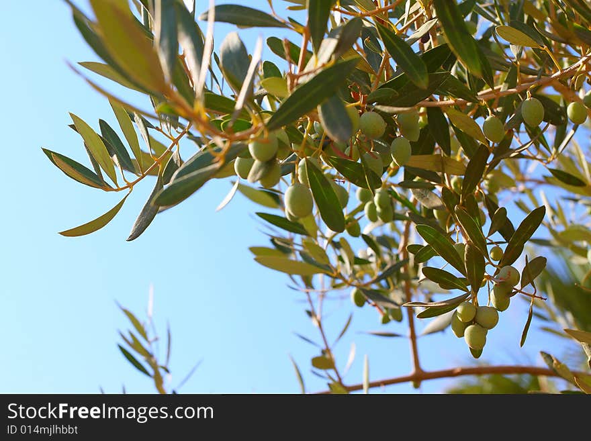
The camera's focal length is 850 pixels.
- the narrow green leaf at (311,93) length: 5.9cm.
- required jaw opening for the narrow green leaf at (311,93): 1.3cm.
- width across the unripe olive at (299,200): 1.7cm.
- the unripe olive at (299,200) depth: 52.3cm.
